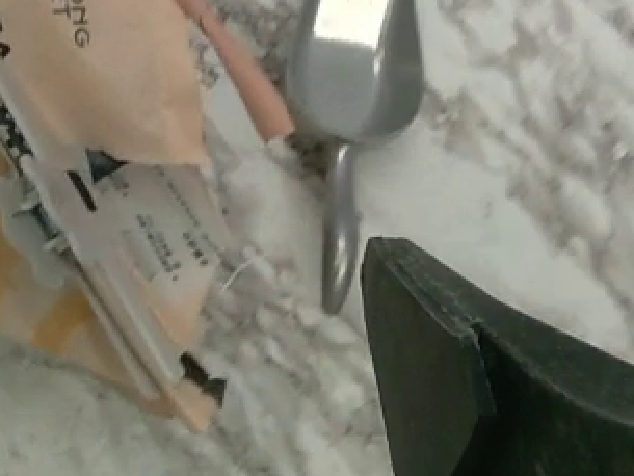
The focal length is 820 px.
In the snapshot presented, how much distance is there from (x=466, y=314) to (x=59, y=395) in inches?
13.70

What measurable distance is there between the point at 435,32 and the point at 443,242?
13.9 centimetres

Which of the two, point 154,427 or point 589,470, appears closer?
point 589,470

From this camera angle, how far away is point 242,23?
1.624 ft

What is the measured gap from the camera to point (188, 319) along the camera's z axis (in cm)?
34.5

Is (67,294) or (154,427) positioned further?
(154,427)

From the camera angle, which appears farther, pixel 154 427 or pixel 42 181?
pixel 154 427

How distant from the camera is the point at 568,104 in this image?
0.539 m

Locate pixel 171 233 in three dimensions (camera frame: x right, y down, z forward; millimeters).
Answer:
(-64, -2, 356)

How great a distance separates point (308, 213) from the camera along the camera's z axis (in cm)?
47.4

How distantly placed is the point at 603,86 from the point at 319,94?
0.192m

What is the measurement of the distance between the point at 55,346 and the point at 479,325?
0.834ft

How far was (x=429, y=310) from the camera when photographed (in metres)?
0.112

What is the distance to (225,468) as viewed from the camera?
42.7cm

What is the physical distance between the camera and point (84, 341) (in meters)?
0.319

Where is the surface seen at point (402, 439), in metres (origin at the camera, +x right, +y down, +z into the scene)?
(0.013, 0.031, 0.132)

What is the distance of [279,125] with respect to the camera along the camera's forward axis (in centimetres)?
32.7

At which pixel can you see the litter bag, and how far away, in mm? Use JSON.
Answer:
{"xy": [61, 65], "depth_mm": 308}
